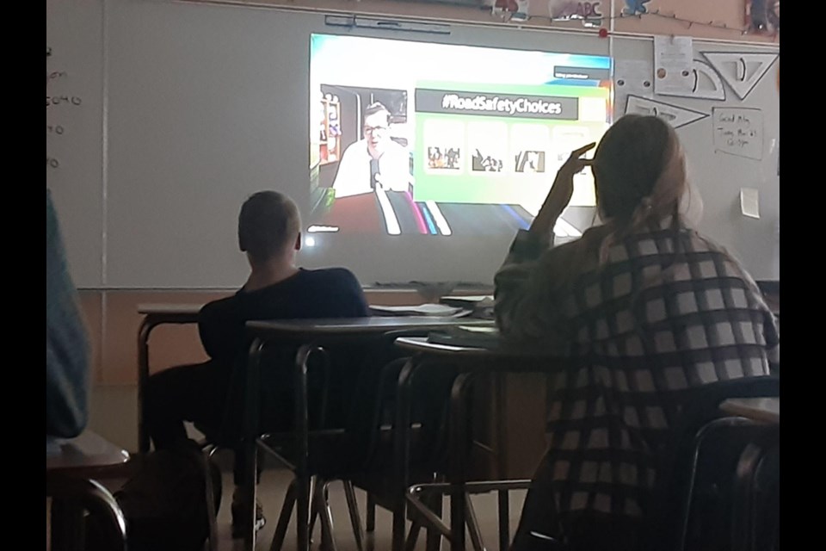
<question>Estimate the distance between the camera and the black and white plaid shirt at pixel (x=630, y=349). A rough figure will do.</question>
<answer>Roughly 10ft.</answer>
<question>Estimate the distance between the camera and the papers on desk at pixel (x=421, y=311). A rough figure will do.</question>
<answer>Roughly 10ft.</answer>
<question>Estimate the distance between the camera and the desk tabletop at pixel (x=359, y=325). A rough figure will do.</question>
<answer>Roughly 10ft.</answer>
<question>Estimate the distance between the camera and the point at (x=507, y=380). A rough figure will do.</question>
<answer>Roughly 10ft.</answer>
